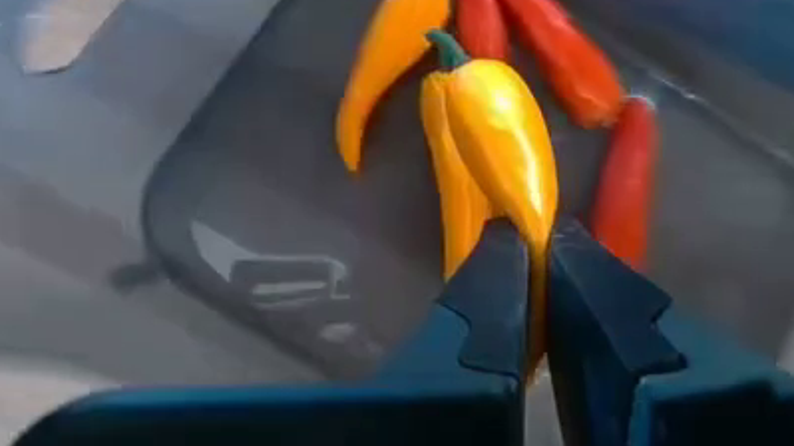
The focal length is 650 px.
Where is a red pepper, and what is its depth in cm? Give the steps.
Position in the image: (580, 70)
Edge pixels: (529, 47), (570, 19)
Span in pixels = sqrt((570 - 529)**2 + (47 - 19)**2) = 50 px
True span ~ 1.4 cm
Distance = focal length * true span / span in pixels = 650 * 1.4 / 50 = 18.2 cm
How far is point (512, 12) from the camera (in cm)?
18.1
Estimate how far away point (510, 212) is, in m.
0.105
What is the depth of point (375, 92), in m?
0.176
